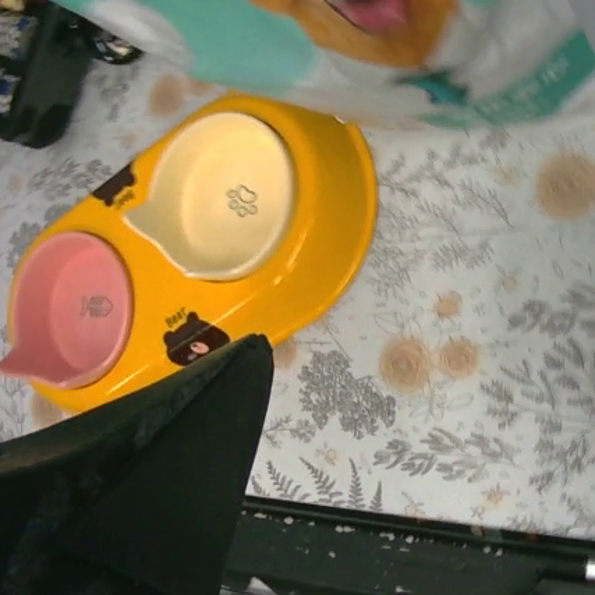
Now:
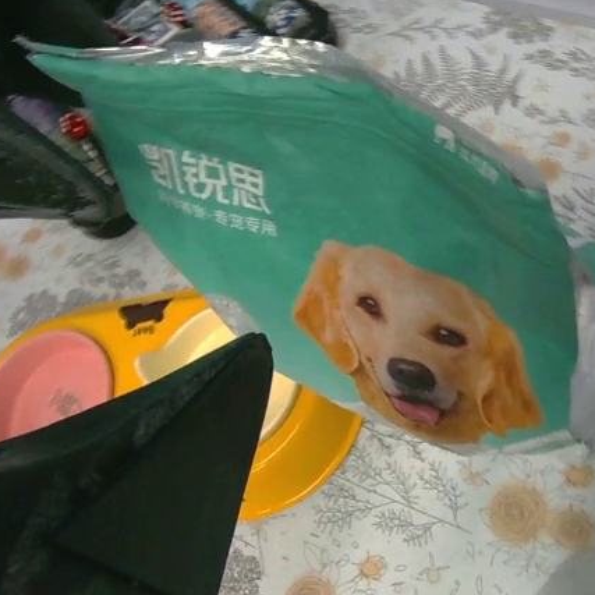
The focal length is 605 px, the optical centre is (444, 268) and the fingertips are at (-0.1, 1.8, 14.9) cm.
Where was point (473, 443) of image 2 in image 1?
[457, 22]
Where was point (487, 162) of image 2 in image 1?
out of view
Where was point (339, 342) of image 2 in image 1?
out of view
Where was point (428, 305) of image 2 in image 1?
out of view
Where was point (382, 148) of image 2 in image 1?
out of view
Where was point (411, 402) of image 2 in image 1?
out of view
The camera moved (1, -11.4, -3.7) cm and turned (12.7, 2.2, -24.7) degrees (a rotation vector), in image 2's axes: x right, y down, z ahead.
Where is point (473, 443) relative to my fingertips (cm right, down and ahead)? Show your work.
Match in image 1: (457, 22)
Lens distortion: small
Corrected for the turn = (457, 22) rotated by (-12.7, -2.2, 24.7) degrees = (502, 185)
Disparity in y = 185 - 443 = -258 px
Pixels from centre = 185 - 268 = -83 px
Depth = (focal length * move down - pixels from centre * move ahead) / disparity = (605 * (-11.4) - (-83) * (-3.7)) / (-258) = (-6897 - 307.1) / (-258) = -7204.1 / (-258) = 27.9 cm
Right of the camera = (x - centre x) * depth / focal length = (473 - 444) * 27.9 / 605 = 1.3 cm
Down from the camera = (y - centre y) * depth / focal length = (443 - 268) * 27.9 / 605 = 8.1 cm
From the fingertips = (right, down, depth) - fingertips = (1.3, 8.1, 27.9) - (-0.1, 1.8, 14.9) = (1.4, 6.3, 13.0) cm
Is that point where the fingertips would close? no
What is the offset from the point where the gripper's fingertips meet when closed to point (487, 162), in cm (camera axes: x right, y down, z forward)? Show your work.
Match in image 1: out of view, so can't triangulate
Depth by eye ≈ 15.1 cm
Right of the camera = (x - centre x) * depth / focal length = (487 - 444) * 15.1 / 605 = 1.1 cm
Down from the camera = (y - centre y) * depth / focal length = (162 - 268) * 15.1 / 605 = -2.6 cm
From the fingertips = (right, down, depth) - fingertips = (1.1, -2.6, 15.1) - (-0.1, 1.8, 14.9) = (1.2, -4.4, 0.2) cm
Is that point where the fingertips would close? no
